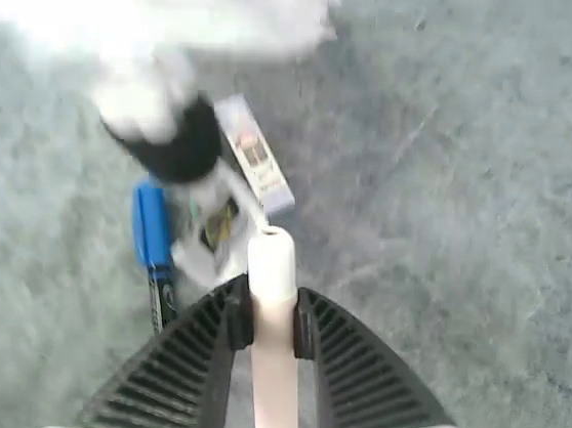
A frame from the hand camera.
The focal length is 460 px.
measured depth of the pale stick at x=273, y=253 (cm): 11.7
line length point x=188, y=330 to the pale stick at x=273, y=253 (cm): 2.7
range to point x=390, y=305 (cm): 22.3
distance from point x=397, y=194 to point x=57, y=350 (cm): 18.3
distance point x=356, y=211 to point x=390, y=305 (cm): 5.0
